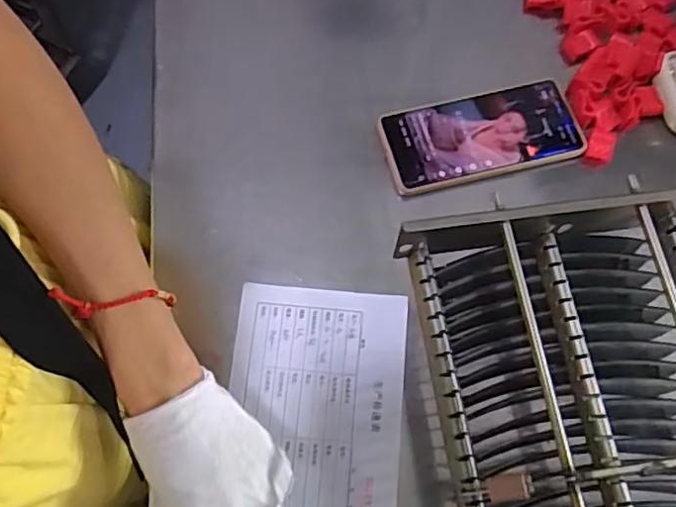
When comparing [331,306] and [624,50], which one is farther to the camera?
[624,50]

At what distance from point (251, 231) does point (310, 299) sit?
0.954 metres

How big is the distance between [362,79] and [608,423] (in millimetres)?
1225

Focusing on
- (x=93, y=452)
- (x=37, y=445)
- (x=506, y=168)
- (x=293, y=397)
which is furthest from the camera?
(x=506, y=168)

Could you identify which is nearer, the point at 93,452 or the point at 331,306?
the point at 93,452

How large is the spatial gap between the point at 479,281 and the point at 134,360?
22.7 centimetres

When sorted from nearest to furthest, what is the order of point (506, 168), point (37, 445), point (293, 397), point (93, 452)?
1. point (37, 445)
2. point (93, 452)
3. point (293, 397)
4. point (506, 168)

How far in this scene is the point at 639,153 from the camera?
56.8 cm

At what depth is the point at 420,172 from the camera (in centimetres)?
49.5

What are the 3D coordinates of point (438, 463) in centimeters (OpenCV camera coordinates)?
(7.9, 16.6, 48.9)

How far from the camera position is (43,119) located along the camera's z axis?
12.33 inches

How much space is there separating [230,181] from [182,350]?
1.015 meters

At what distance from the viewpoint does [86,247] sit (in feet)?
1.092

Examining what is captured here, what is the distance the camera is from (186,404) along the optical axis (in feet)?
1.168

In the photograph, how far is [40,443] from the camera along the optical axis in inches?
13.25

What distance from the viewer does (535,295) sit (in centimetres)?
40.9

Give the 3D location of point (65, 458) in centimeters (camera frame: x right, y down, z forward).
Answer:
(-15.9, 12.0, 35.6)

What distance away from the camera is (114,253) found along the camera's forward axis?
13.37 inches

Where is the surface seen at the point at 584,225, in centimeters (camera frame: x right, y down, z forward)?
(16.8, -1.9, 42.6)

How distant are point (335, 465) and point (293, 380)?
2.61 inches

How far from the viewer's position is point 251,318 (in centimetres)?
46.6

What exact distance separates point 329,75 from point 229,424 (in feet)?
4.208

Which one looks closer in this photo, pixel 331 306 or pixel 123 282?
pixel 123 282
